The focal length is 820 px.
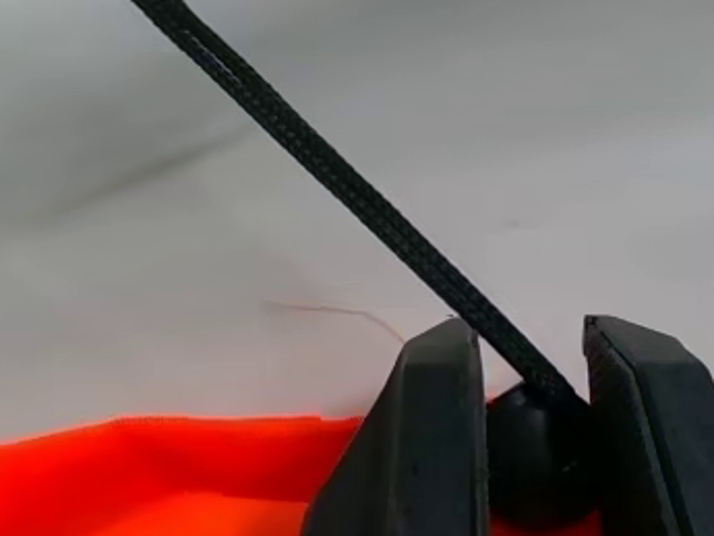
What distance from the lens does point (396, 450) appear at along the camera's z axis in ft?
0.234

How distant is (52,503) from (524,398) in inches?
2.47

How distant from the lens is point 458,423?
73 mm

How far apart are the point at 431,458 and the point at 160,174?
0.090 metres

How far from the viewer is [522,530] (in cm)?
8.9

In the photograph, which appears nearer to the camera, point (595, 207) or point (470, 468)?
point (470, 468)

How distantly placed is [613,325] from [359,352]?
39mm

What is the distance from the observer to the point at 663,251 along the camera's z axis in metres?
0.112

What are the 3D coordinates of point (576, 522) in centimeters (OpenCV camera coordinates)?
(2.4, 2.8, 8.8)

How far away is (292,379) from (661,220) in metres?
0.058

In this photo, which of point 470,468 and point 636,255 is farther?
point 636,255

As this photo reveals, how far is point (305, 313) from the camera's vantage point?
0.121 meters

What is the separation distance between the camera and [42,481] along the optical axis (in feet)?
0.361

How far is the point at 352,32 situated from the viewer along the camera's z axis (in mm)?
154

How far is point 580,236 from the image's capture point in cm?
11.7

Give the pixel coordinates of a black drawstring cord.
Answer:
(311, 160)

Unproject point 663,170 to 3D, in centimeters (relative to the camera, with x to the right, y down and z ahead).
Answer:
(4.7, -1.5, 12.2)

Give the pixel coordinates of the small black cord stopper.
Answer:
(532, 452)
